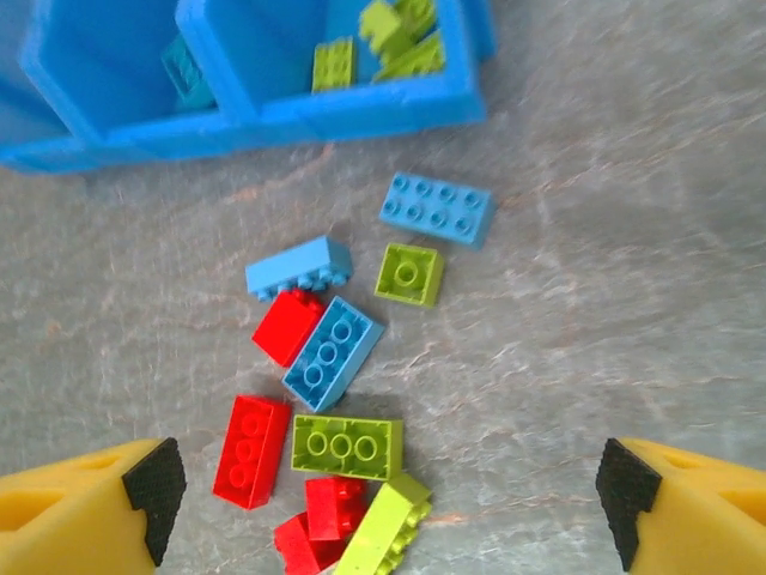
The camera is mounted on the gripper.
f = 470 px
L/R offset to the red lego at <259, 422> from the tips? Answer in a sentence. Measured sideways from the fingers, the position of the red lego at <259, 422> is 0.082 meters to the left.
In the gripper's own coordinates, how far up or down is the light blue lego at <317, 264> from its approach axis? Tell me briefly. Move the gripper 0.044 meters down.
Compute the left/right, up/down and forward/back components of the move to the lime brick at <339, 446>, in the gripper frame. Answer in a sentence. It's 0.029 meters to the left, 0.134 meters down and 0.137 meters forward in the gripper's frame.
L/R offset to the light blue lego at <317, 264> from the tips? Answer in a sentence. Measured sideways from the fingers, the position of the light blue lego at <317, 264> is 0.044 meters to the left.
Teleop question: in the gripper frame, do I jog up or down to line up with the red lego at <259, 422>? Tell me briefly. Move the gripper down.
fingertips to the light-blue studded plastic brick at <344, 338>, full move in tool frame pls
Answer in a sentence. It's 0.028 meters to the left, 0.086 meters down and 0.179 meters forward in the gripper's frame.
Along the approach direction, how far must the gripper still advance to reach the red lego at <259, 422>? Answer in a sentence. To be level with the red lego at <259, 422>, the gripper must still advance 0.158 meters.
